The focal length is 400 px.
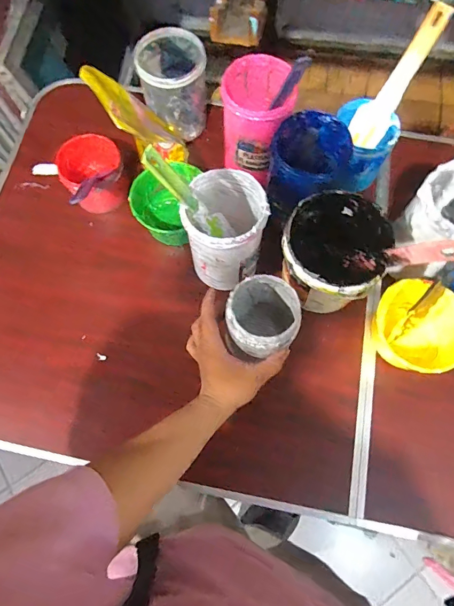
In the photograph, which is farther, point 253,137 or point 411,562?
point 411,562

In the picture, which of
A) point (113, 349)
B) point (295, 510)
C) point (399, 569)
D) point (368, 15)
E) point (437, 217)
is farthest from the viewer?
point (368, 15)

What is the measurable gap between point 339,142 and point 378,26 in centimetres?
107.6

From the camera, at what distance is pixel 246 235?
1.410 feet

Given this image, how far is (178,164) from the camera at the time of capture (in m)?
0.57

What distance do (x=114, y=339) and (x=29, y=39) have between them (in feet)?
2.69

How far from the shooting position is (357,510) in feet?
1.55

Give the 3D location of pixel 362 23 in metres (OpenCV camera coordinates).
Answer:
(0.440, -0.905, 1.282)

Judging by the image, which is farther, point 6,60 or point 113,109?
point 6,60

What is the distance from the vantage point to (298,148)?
527 millimetres

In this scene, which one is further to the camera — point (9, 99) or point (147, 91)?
point (9, 99)

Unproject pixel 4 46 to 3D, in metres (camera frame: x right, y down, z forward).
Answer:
(-0.480, -0.552, 0.852)

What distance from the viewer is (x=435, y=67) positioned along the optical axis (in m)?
1.37

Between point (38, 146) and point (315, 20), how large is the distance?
109.6cm

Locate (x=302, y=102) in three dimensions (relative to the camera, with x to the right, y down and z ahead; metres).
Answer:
(0.280, -0.748, 1.480)

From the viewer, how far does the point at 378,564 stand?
3.436 feet

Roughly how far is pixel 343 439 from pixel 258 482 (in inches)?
4.73

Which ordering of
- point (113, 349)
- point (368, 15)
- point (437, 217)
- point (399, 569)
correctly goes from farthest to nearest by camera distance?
point (368, 15)
point (399, 569)
point (113, 349)
point (437, 217)

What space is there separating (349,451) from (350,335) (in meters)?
0.15

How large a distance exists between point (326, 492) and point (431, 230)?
0.33 m

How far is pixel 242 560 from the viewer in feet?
1.37

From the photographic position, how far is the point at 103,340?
546mm

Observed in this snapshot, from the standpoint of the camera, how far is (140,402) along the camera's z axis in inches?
22.78
